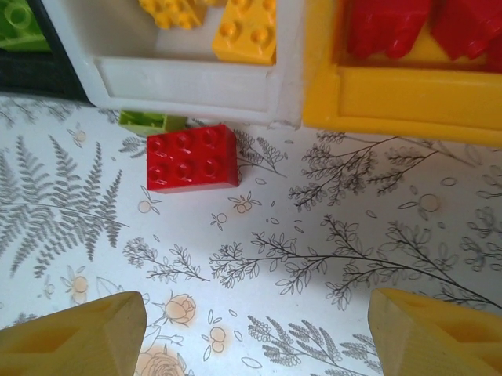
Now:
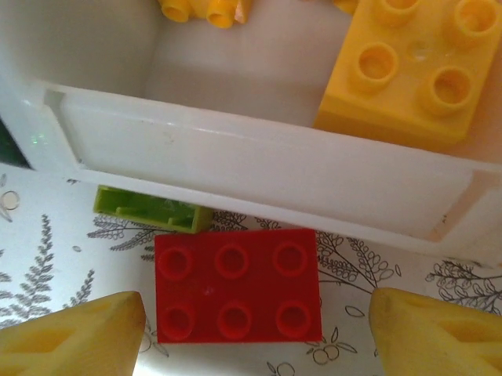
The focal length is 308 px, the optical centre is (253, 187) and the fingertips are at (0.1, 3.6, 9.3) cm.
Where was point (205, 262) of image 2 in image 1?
[169, 144]
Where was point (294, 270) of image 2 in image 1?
[211, 143]
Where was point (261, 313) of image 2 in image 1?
[195, 168]
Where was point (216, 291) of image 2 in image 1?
[173, 158]
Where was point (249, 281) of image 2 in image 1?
[189, 152]
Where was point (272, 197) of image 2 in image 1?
[193, 100]
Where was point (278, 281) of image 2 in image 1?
[204, 151]
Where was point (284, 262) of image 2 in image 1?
[207, 140]
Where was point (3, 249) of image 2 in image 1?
[77, 163]
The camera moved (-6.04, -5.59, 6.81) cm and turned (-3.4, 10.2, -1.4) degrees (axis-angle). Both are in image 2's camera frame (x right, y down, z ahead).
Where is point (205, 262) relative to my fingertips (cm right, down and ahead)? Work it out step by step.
In image 1: (169, 144)
Lens distortion: small
Without the rotation = (169, 144) rotated by (3.4, -10.2, 1.4) degrees = (107, 119)
Parallax in y = 119 − 262 = -143 px
Pixels from centre = 119 − 187 = -68 px
Depth = (focal length × move down − pixels from centre × move ahead) / parallax = (308 × (-5.59) − (-68) × 6.81) / (-143) = (-1721.72 − (-463.08)) / (-143) = -1258.64 / (-143) = 8.8 cm
Right of the camera = (x − centre x) × depth / focal length = (205 − 253) × 8.8 / 308 = -1.4 cm
Down from the camera = (y − centre y) × depth / focal length = (262 − 187) × 8.8 / 308 = 2.1 cm
From the fingertips = (right, down, depth) − fingertips = (-1.4, 2.1, 8.8) − (0.1, 3.6, 9.3) = (-1.5, -1.5, -0.5) cm
If I closed now, would that point be between the fingertips? maybe
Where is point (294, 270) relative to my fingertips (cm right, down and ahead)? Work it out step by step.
In image 1: (211, 143)
Lens distortion: small
Without the rotation = (211, 143) rotated by (3.4, -10.2, 1.4) degrees = (154, 120)
Parallax in y = 120 − 270 = -150 px
Pixels from centre = 120 − 187 = -67 px
Depth = (focal length × move down − pixels from centre × move ahead) / parallax = (308 × (-5.59) − (-67) × 6.81) / (-150) = (-1721.72 − (-456.27)) / (-150) = -1265.45 / (-150) = 8.4 cm
Right of the camera = (x − centre x) × depth / focal length = (294 − 253) × 8.4 / 308 = 1.1 cm
Down from the camera = (y − centre y) × depth / focal length = (270 − 187) × 8.4 / 308 = 2.3 cm
From the fingertips = (right, down, depth) − fingertips = (1.1, 2.3, 8.4) − (0.1, 3.6, 9.3) = (1.0, -1.3, -0.9) cm
If I closed now, would that point be between the fingertips? maybe
